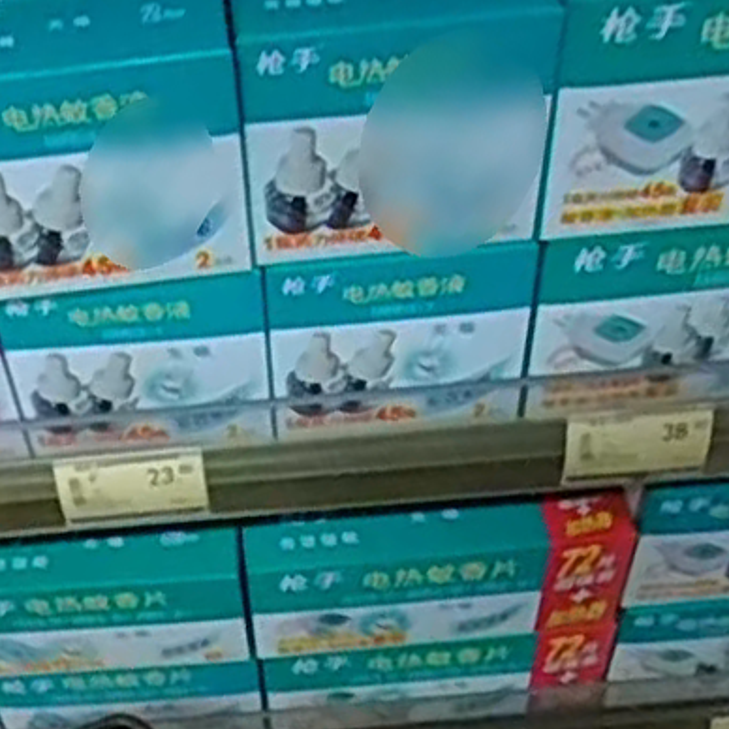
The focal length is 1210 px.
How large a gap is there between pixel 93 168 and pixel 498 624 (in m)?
0.394

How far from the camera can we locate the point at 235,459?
1.825ft

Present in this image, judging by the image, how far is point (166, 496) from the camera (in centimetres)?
55.4

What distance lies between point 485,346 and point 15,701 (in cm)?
38.0

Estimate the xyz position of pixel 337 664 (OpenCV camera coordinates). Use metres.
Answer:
(-0.016, 0.179, 0.716)

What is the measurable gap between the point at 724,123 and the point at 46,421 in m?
0.305

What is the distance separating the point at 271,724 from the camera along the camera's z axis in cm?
75.2

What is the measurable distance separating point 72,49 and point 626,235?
0.234 metres

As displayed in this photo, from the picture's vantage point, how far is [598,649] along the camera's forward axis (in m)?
0.740

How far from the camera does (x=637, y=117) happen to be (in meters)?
0.470

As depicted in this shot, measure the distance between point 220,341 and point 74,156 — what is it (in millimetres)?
115

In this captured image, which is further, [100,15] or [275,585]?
[275,585]

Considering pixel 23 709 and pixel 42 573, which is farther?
pixel 23 709

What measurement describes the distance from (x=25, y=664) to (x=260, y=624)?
139mm

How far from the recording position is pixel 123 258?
1.535 ft

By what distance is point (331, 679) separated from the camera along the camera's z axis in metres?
0.728

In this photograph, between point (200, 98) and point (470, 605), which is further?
point (470, 605)

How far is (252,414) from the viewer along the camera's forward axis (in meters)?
0.547

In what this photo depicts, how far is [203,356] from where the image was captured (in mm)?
518

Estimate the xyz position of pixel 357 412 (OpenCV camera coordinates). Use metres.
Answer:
(-0.003, 0.022, 0.553)

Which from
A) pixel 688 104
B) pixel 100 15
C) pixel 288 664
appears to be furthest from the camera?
pixel 288 664

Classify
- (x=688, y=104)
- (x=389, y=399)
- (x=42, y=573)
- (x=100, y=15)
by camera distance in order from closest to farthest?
1. (x=100, y=15)
2. (x=688, y=104)
3. (x=389, y=399)
4. (x=42, y=573)

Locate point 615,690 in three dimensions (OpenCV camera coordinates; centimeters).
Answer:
(15.8, 20.7, 77.2)
